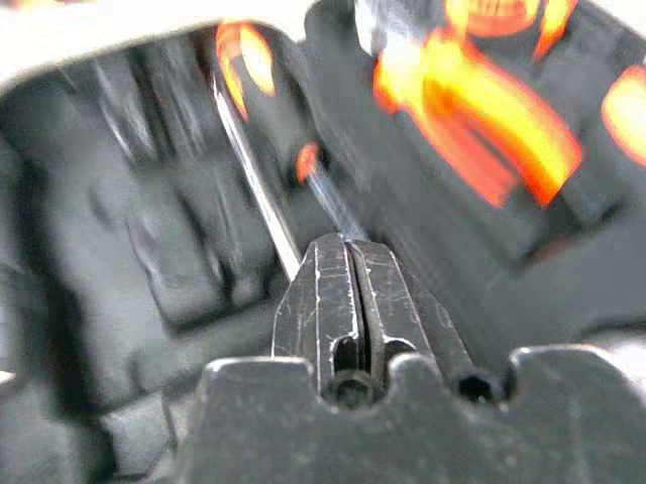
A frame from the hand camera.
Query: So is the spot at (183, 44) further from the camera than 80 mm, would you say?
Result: yes
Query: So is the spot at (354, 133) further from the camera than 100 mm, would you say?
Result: yes
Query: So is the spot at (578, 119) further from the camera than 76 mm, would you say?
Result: yes
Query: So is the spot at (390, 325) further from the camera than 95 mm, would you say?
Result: no
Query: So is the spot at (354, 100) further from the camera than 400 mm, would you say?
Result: no
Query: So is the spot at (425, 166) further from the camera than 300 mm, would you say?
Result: no
